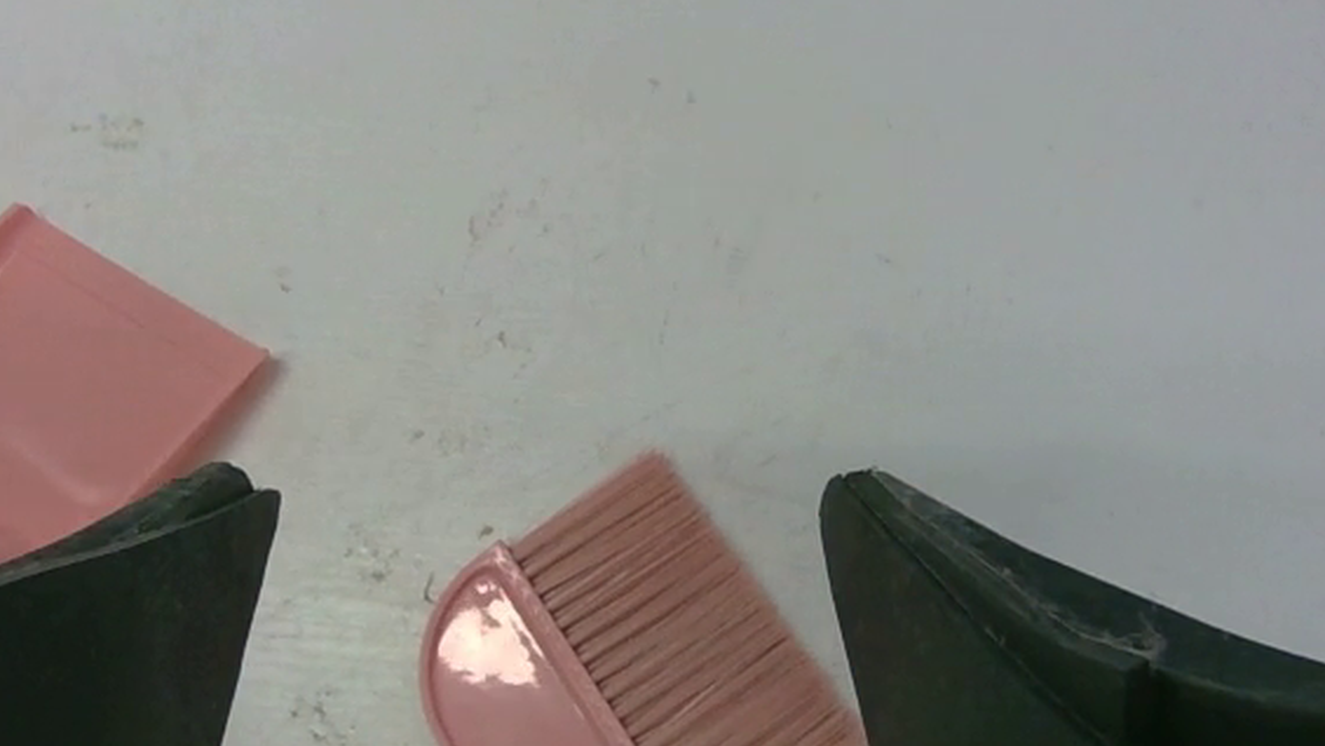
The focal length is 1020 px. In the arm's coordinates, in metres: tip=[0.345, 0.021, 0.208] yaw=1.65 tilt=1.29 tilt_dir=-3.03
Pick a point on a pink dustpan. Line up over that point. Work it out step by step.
Pink dustpan: at (41, 383)
Spot straight below the gripper: (634, 670)
Error right in the picture ≈ -0.234 m
Error up in the picture ≈ 0.115 m
Picture right, in the arm's axes = (cos(yaw), sin(yaw)) = (cos(1.65), sin(1.65)) = (-0.079, 0.997)
Picture up, in the arm's axes = (-sin(yaw), cos(yaw)) = (-0.997, -0.079)
Move = error right * picture right + error up * picture up = -0.234 * (-0.079, 0.997) + 0.115 * (-0.997, -0.079) = (-0.096, -0.242) m
Target = tip + move = (0.345, 0.021) + (-0.096, -0.242) = (0.249, -0.221) m
Length of the move = sqrt((-0.096)^2 + (-0.242)^2) = 0.260 m
Lined up to begin with (within 0.02 m)? 0.260 >= 0.02, so no
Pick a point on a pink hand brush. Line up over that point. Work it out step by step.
Pink hand brush: at (634, 716)
Spot straight below the gripper: (634, 670)
Error right in the picture ≈ -0.001 m
Error up in the picture ≈ -0.014 m
Picture right, in the arm's axes = (cos(yaw), sin(yaw)) = (cos(1.65), sin(1.65)) = (-0.079, 0.997)
Picture up, in the arm's axes = (-sin(yaw), cos(yaw)) = (-0.997, -0.079)
Move = error right * picture right + error up * picture up = -0.001 * (-0.079, 0.997) + (-0.014) * (-0.997, -0.079) = (0.014, 0.000) m
Target = tip + move = (0.345, 0.021) + (0.014, 0.000) = (0.359, 0.021) m
Length of the move = sqrt(0.014^2 + 0.000^2) = 0.014 m
Lined up to begin with (within 0.02 m)? 0.014 < 0.02, so yes
